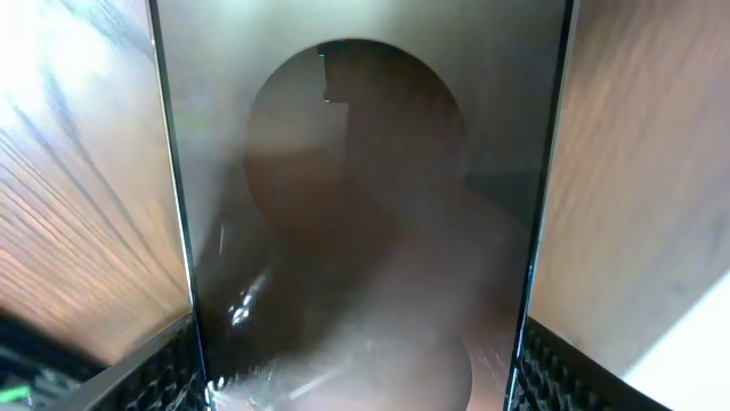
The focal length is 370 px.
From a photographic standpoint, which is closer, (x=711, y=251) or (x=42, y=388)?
(x=42, y=388)

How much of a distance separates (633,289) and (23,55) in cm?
61.4

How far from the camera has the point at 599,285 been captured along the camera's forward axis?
1.471ft

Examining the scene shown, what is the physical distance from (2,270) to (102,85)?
16.2 cm

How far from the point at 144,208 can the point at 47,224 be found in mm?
56

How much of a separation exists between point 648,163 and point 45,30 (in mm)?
392

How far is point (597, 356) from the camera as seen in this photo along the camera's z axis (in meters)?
0.669

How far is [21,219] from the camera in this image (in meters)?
0.214

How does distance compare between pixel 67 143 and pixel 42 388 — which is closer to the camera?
pixel 67 143

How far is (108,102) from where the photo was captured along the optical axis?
7.03 inches

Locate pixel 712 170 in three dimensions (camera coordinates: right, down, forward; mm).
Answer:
(303, -31, 323)

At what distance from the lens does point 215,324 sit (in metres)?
0.066

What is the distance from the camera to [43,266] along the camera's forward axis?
243mm

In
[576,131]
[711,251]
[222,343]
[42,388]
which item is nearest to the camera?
[222,343]

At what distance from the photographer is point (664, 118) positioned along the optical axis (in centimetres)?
26.4

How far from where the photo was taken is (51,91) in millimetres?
169

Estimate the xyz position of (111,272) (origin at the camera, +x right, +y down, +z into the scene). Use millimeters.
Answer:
(-182, 47, 260)
